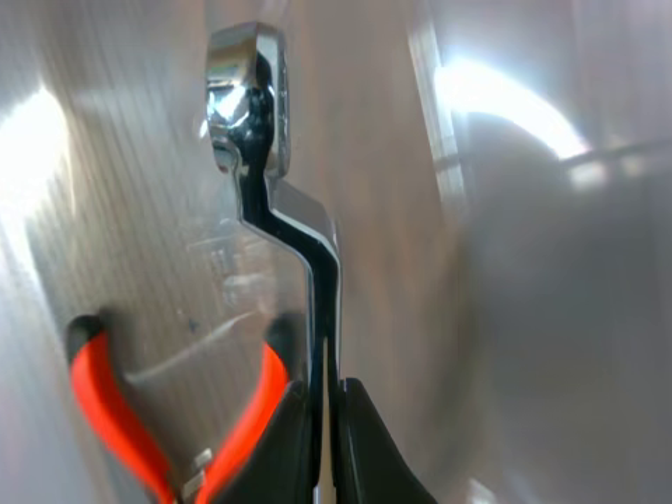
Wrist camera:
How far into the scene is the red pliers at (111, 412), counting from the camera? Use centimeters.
~16.3 centimeters.

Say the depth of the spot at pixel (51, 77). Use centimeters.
~15.0 centimeters.

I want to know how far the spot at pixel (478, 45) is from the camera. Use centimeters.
~16.1 centimeters.

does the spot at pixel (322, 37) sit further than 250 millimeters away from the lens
Nope.

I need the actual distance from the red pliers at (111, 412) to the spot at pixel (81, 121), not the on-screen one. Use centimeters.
~10.5 centimeters.

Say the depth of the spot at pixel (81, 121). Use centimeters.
~15.3 centimeters.

